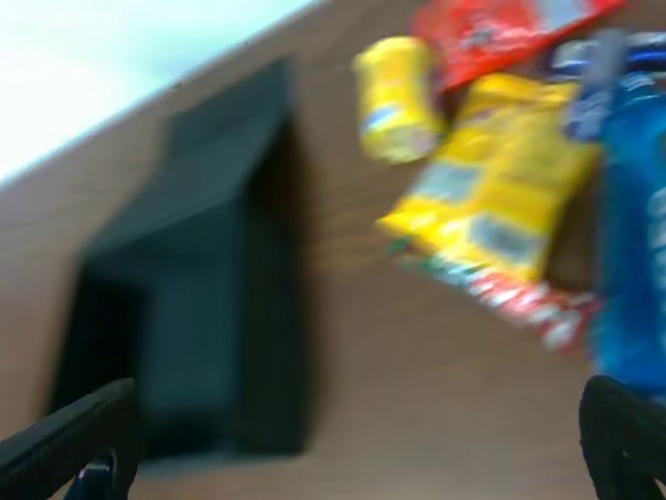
how much to nudge the hand left or right for the yellow packet @ [508, 168]

Right 9.3 cm

Please say if the blue packet @ [647, 325] is on the left or right of the tool.

Right

How much farther forward along the tool axis is the blue packet @ [647, 325] than the fingertips?

10.9 cm

